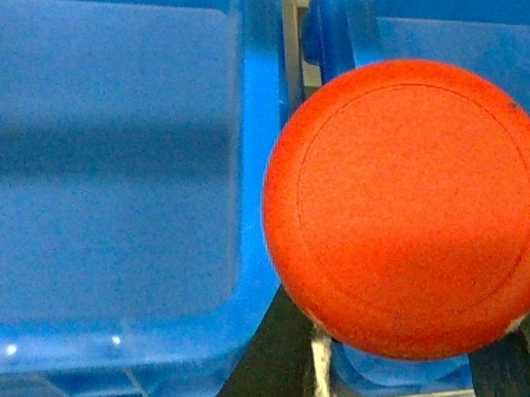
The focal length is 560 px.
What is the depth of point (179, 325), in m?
0.178
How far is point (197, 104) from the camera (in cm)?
42.5
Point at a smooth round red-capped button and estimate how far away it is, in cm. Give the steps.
Location: (414, 206)
Endpoints: (413, 61), (413, 358)
Span in the image = 358 - 61 = 297 px
True span ~ 3.6 cm
Distance = focal length * true span / span in the image = 560 * 3.6 / 297 = 6.8 cm
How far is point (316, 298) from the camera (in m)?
0.063
